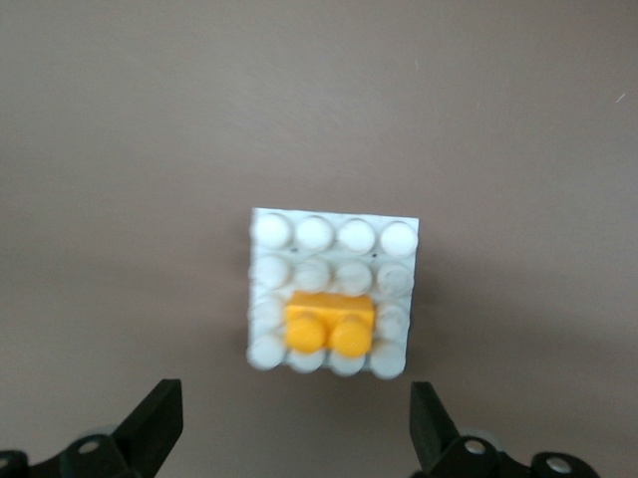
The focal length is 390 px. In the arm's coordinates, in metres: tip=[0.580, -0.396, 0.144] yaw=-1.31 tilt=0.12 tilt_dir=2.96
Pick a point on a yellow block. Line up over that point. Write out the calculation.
Yellow block: pixel (329, 322)
Where the gripper would land: (316, 295)
Gap right in the picture ~ 0.011 m
Gap up in the picture ~ -0.014 m
Picture right, in the arm's axes = (cos(yaw), sin(yaw)) = (cos(-1.31), sin(-1.31)) = (0.258, -0.966)
Picture up, in the arm's axes = (-sin(yaw), cos(yaw)) = (0.966, 0.258)
Move = gap right * picture right + gap up * picture up = 0.011 * (0.258, -0.966) + (-0.014) * (0.966, 0.258) = (-0.011, -0.014) m
New position = tip + move = (0.580, -0.396) + (-0.011, -0.014) = (0.569, -0.410) m
Distance to move = sqrt((-0.011)**2 + (-0.014)**2) = 0.018 m
Lined up already (within 0.02 m)? 0.018 < 0.02, so yes
